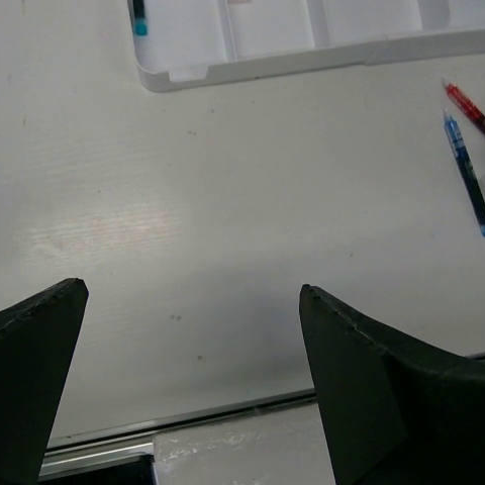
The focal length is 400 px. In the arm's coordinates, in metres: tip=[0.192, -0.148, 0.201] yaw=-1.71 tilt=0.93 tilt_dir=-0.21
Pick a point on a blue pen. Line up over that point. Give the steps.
Blue pen: pixel (452, 128)
Going straight down, the gripper lands at: (179, 275)
Error right in the picture ≈ 0.247 m
Error up in the picture ≈ 0.136 m
Picture right, in the arm's axes = (cos(yaw), sin(yaw)) = (cos(-1.71), sin(-1.71)) = (-0.139, -0.990)
Picture up, in the arm's axes = (-sin(yaw), cos(yaw)) = (0.990, -0.139)
Move = error right × picture right + error up × picture up = 0.247 × (-0.139, -0.990) + 0.136 × (0.990, -0.139) = (0.100, -0.263) m
Goal = tip + move = (0.192, -0.148) + (0.100, -0.263) = (0.292, -0.411) m
Distance to move = √(0.100² + (-0.263)²) = 0.281 m
Already lined up (within 0.02 m)? 0.281 ≥ 0.02, so no
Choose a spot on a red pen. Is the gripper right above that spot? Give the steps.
Red pen: pixel (479, 116)
Going straight down, the gripper lands at: (179, 275)
Error right in the picture ≈ 0.270 m
Error up in the picture ≈ 0.146 m
Picture right, in the arm's axes = (cos(yaw), sin(yaw)) = (cos(-1.71), sin(-1.71)) = (-0.139, -0.990)
Picture up, in the arm's axes = (-sin(yaw), cos(yaw)) = (0.990, -0.139)
Move = error right × picture right + error up × picture up = 0.270 × (-0.139, -0.990) + 0.146 × (0.990, -0.139) = (0.107, -0.288) m
Goal = tip + move = (0.192, -0.148) + (0.107, -0.288) = (0.299, -0.436) m
Distance to move = √(0.107² + (-0.288)²) = 0.307 m
Lined up (within 0.02 m)? 0.307 ≥ 0.02, so no
